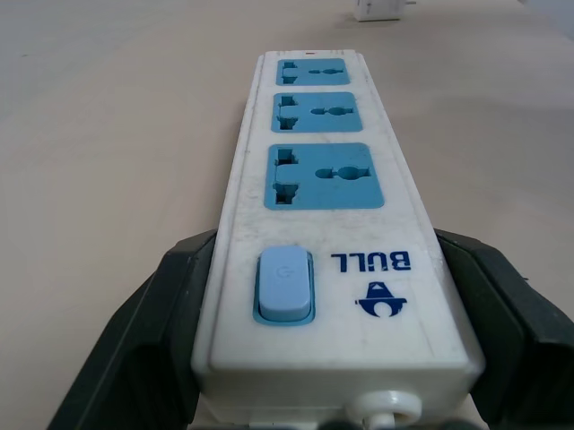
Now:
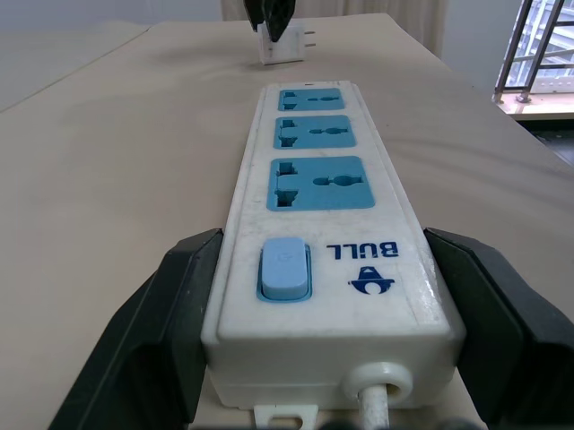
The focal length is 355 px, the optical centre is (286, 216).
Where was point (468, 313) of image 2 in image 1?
on the gripper
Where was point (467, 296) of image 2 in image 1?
on the gripper
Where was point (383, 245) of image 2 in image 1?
moved
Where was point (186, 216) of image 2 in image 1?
hidden
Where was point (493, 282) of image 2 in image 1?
on the gripper
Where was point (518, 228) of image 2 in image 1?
out of view
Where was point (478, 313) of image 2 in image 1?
on the gripper
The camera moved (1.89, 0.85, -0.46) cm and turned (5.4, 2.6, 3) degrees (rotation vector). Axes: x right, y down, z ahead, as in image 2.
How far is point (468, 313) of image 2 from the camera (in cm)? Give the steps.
Same point in image 1: it moves with the camera, so can't triangulate
Estimated depth: about 7.2 cm
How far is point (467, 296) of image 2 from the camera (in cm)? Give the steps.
Same point in image 1: it moves with the camera, so can't triangulate
Estimated depth: about 7.3 cm
